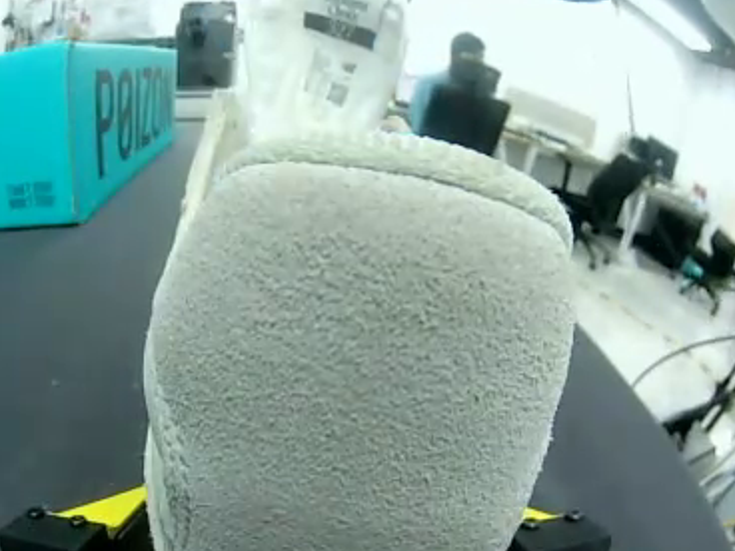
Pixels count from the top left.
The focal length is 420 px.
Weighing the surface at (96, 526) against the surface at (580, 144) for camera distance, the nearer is the surface at (96, 526).
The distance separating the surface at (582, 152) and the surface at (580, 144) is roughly 0.55 m.
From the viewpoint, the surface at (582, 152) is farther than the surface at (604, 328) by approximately 1.01 m.
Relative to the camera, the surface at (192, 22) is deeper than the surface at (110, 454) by 1.95 m.
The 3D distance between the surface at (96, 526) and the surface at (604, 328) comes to 2.46 m.
